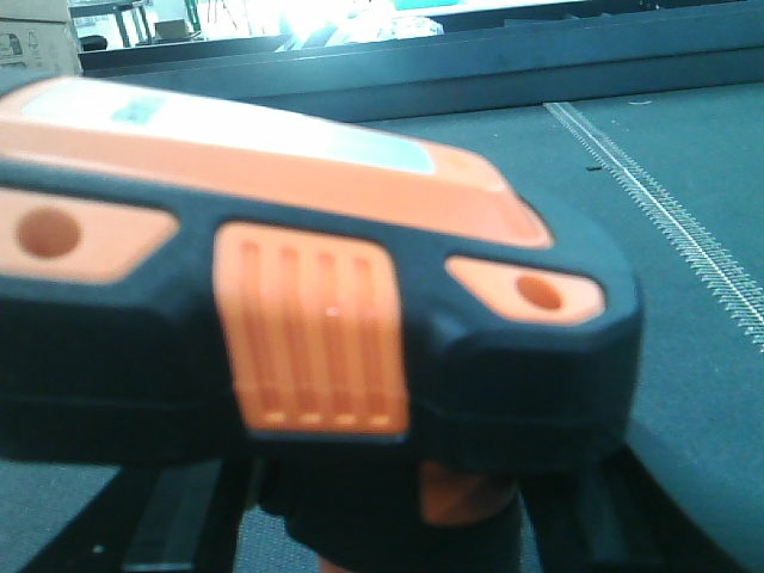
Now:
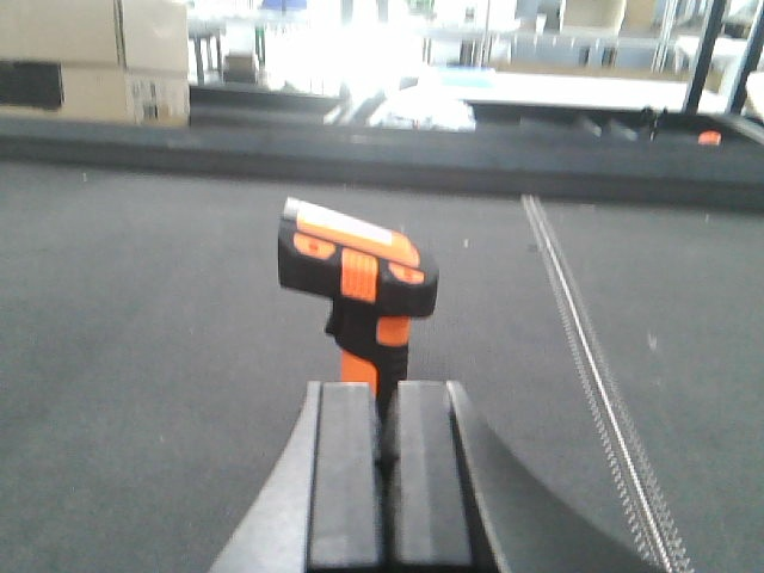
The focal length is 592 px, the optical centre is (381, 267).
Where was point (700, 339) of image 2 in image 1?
out of view
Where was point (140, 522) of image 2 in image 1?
out of view
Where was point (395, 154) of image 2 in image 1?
[360, 71]
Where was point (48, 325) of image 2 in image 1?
out of view
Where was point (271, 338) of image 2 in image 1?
hidden
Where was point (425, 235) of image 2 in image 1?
hidden
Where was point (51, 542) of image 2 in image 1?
out of view
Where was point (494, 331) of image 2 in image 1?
hidden
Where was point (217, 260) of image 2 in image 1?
hidden
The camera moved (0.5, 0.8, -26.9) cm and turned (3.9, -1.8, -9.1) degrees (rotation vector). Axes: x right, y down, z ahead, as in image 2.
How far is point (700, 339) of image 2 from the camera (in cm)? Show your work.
Same point in image 1: out of view, so can't triangulate
Estimated depth ≈ 58.4 cm
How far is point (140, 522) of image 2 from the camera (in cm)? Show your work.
Same point in image 1: out of view, so can't triangulate
Estimated depth ≈ 36.9 cm
